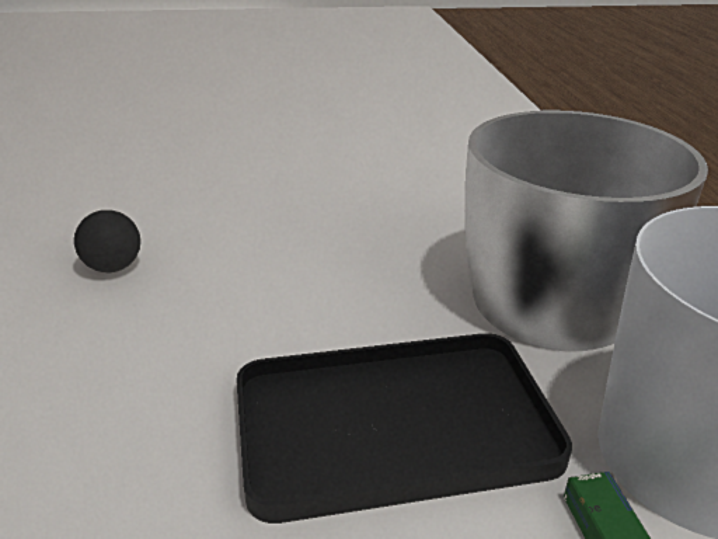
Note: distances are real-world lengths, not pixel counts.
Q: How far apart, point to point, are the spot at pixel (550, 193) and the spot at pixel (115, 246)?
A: 10.1 inches
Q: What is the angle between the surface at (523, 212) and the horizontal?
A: 88 deg
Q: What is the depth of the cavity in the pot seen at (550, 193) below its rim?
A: 3.6 inches
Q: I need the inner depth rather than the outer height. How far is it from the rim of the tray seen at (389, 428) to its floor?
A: 0.3 inches
